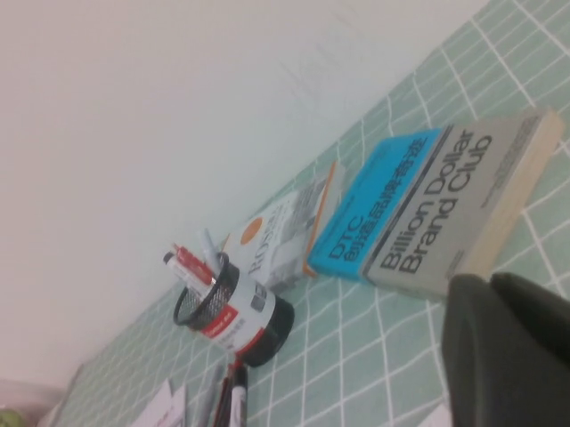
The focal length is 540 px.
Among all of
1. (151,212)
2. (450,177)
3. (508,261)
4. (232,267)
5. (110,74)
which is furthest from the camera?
(151,212)

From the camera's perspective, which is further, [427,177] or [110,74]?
[110,74]

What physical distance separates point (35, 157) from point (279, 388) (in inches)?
23.15

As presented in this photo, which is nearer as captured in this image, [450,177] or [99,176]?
[450,177]

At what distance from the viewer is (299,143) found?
84.0 centimetres

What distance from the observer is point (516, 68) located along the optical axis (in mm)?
549

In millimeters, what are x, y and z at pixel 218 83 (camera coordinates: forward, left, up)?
(789, 86, 200)

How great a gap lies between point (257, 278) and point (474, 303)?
0.602m

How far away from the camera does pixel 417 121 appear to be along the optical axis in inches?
25.78

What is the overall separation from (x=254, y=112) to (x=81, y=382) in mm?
679

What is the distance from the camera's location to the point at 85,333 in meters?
1.110

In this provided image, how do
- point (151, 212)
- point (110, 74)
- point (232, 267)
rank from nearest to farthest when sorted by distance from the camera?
point (232, 267) < point (110, 74) < point (151, 212)

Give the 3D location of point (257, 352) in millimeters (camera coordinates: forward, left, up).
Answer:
(566, 21, -140)

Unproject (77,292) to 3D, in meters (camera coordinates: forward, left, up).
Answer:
(1.047, 0.388, -0.141)

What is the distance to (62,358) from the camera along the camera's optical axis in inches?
45.14

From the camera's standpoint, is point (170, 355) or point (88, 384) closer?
point (170, 355)

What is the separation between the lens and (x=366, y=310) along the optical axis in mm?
492

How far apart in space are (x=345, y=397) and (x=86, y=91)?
0.602 metres

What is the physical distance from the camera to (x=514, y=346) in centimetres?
7.4

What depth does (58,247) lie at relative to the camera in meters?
0.982

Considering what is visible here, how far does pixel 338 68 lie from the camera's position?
30.30 inches

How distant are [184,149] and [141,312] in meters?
0.379

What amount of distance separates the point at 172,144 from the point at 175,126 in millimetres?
32
